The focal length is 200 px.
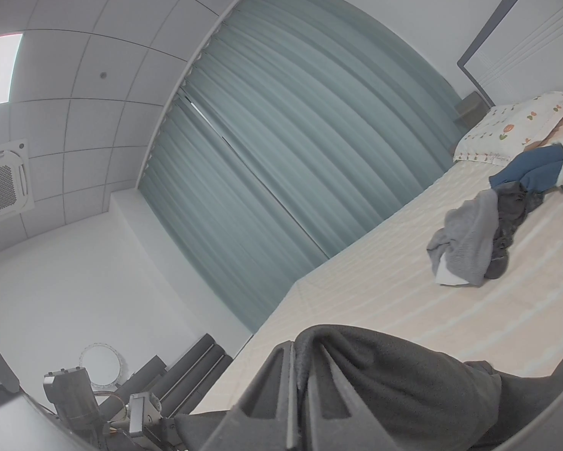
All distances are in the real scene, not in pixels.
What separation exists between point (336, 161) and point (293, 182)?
1.361 feet

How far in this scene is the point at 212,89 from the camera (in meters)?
1.79

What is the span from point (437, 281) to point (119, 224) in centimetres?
345.1

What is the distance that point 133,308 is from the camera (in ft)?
6.87

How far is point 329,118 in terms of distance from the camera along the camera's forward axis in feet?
4.72

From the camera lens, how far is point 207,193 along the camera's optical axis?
7.076ft

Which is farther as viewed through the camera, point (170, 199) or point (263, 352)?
point (170, 199)

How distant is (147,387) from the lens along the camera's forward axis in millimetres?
1371

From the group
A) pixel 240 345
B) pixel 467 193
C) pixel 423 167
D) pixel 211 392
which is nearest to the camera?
pixel 467 193

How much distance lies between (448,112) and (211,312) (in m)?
3.25

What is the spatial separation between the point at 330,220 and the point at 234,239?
1082mm

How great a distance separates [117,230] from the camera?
8.247 feet

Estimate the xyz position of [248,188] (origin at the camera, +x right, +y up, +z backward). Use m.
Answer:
(-0.322, 0.358, -1.913)

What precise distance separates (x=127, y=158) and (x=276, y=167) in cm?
210.3

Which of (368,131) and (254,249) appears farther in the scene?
(254,249)

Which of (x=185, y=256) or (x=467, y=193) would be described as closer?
(x=467, y=193)

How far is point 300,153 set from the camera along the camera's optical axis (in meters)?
1.61

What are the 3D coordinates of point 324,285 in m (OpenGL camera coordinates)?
(0.233, -0.323, -1.019)

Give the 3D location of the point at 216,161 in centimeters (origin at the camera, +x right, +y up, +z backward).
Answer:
(-68.1, 67.0, -199.0)

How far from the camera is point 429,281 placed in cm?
40.4

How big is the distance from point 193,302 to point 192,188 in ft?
4.69

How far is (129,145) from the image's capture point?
2.08 metres

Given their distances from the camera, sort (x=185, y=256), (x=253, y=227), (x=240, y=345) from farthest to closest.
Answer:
(x=185, y=256), (x=240, y=345), (x=253, y=227)
